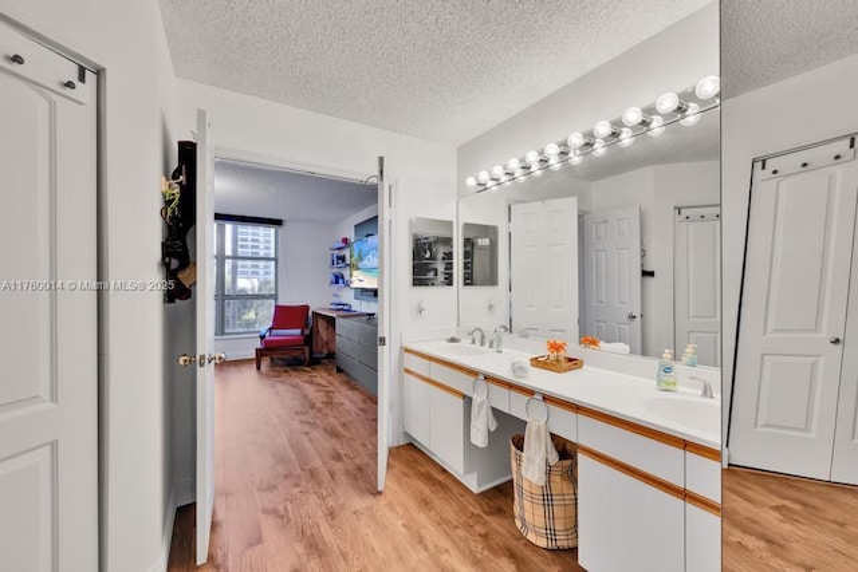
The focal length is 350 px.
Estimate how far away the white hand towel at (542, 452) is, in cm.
162.7
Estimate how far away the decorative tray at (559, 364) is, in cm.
203.3
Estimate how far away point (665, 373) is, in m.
1.604
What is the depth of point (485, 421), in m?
1.988
